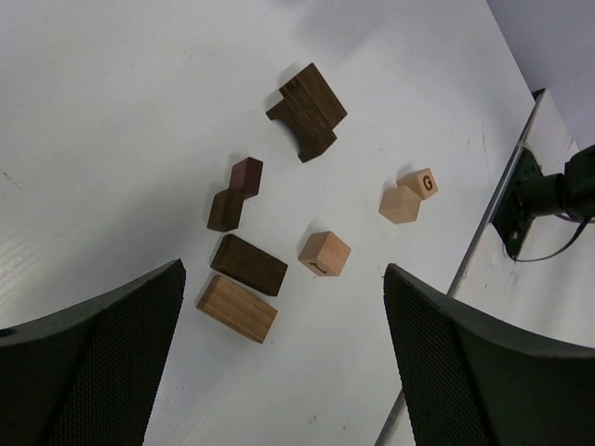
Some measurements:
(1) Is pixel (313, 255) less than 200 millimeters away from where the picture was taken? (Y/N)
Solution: N.
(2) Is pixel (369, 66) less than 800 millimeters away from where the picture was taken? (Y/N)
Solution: Y.
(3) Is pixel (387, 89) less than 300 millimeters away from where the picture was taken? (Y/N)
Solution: N.
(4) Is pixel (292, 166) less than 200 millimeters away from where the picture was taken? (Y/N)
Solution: N.
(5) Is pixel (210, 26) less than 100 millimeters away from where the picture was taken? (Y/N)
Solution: N.
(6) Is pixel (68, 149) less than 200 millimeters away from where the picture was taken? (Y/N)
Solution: N.
